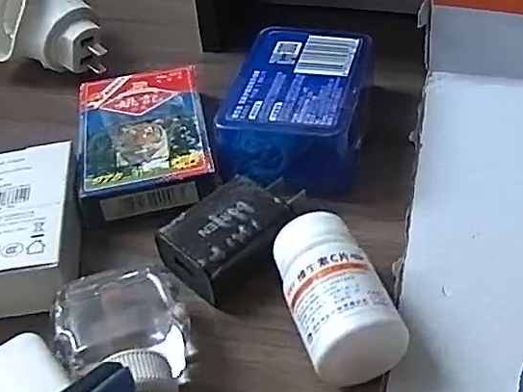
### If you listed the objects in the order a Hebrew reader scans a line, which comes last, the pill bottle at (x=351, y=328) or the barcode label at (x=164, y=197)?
the barcode label

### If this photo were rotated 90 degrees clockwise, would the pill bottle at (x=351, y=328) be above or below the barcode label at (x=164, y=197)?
below

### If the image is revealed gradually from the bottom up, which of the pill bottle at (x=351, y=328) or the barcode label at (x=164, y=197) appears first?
the pill bottle

